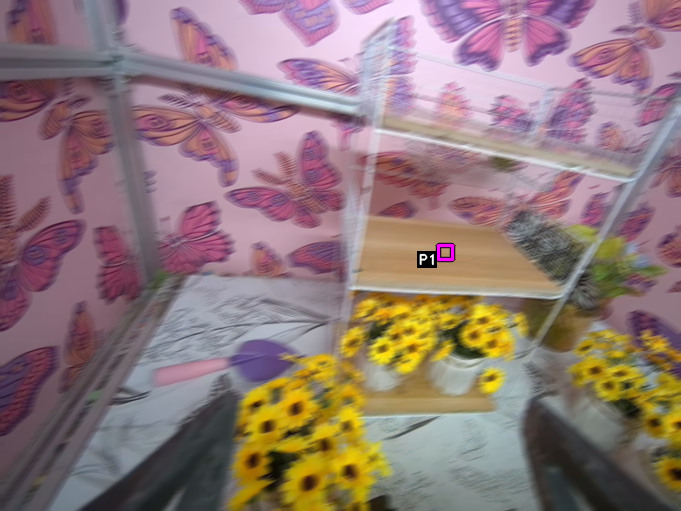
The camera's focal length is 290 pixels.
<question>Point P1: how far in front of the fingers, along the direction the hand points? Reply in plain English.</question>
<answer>Estimated 0.315 metres.</answer>
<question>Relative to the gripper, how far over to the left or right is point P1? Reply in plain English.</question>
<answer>That's 0.097 metres to the right.</answer>
